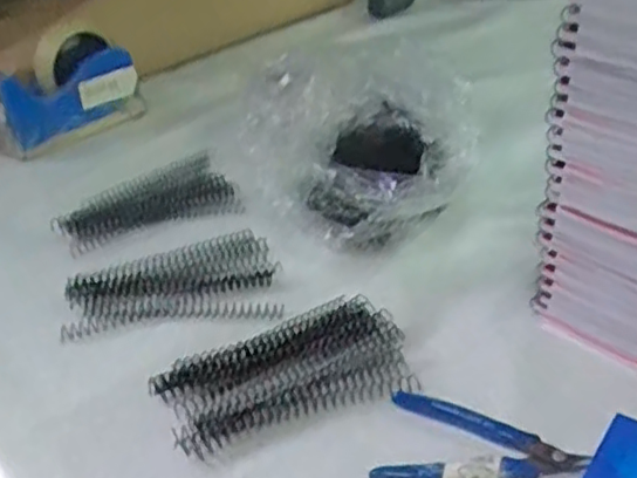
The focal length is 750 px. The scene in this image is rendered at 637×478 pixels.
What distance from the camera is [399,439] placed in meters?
0.46

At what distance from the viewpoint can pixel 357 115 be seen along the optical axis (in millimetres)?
734

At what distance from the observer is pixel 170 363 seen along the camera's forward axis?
0.50m

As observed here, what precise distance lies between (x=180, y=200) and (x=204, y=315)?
167 mm

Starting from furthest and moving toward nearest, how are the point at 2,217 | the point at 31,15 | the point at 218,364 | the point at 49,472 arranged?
the point at 31,15
the point at 2,217
the point at 218,364
the point at 49,472

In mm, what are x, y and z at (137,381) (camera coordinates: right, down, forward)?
(-121, 95, 496)

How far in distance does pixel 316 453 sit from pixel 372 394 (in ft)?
0.20

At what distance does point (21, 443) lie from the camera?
469 millimetres

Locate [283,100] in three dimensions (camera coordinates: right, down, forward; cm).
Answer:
(-2.9, -11.7, 62.7)

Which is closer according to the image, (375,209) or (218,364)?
(218,364)

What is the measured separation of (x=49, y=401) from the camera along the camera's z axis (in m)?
0.49

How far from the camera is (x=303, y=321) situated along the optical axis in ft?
1.76

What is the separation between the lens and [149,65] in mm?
932

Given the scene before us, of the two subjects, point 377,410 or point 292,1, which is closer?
point 377,410

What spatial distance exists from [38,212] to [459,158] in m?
0.41

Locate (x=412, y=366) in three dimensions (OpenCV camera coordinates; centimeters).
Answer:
(6.4, 8.6, 50.7)

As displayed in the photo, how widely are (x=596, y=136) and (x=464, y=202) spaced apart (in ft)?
0.80

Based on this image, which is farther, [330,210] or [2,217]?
[2,217]

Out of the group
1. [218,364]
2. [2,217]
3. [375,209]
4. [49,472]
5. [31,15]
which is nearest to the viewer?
[49,472]

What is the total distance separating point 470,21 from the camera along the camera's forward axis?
111.3 cm

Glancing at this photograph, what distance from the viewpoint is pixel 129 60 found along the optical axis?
849mm

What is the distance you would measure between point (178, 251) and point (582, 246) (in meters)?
0.31

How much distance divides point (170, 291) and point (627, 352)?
33.6 centimetres
